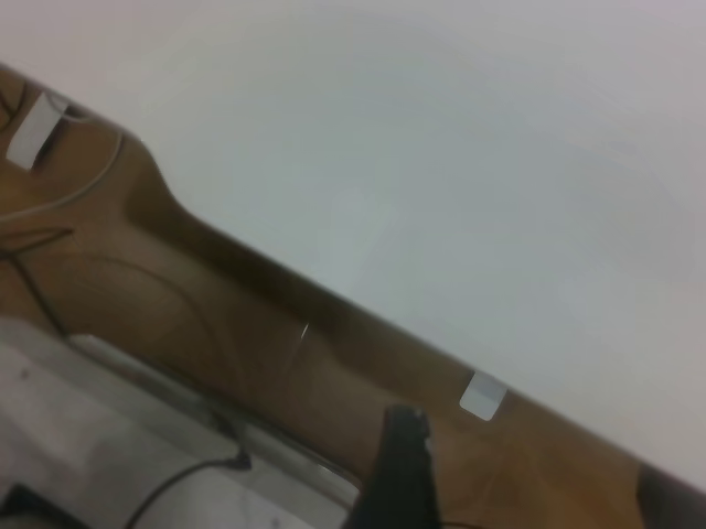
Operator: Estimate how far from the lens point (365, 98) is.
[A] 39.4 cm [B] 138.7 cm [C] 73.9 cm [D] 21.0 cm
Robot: [A]
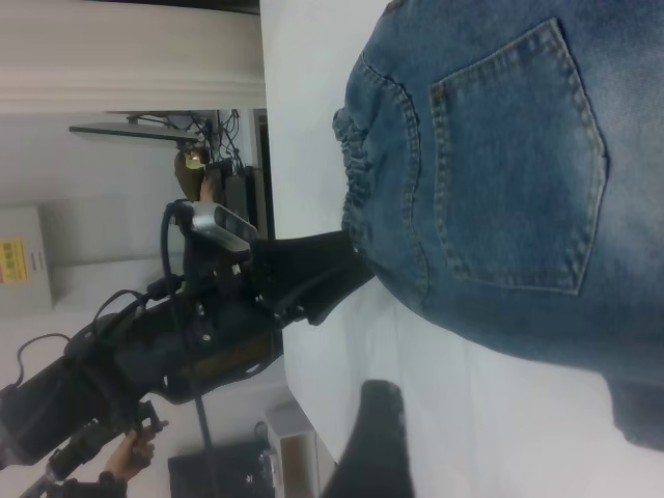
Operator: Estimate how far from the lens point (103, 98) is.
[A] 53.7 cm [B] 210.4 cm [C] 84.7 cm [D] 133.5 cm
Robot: [C]
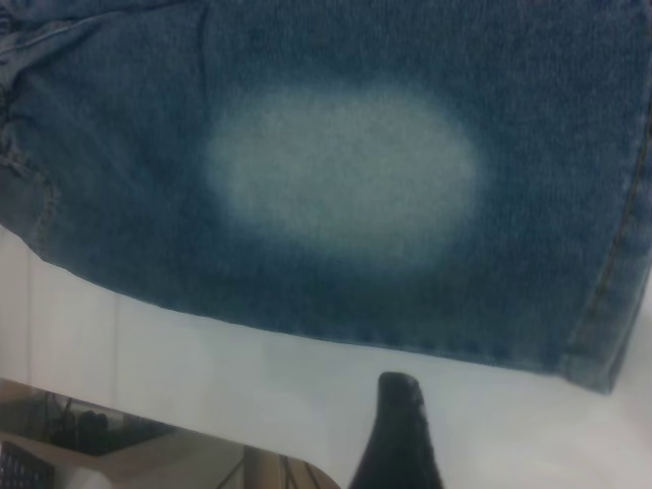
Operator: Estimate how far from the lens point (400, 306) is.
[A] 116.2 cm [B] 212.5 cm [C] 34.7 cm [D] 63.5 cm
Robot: [C]
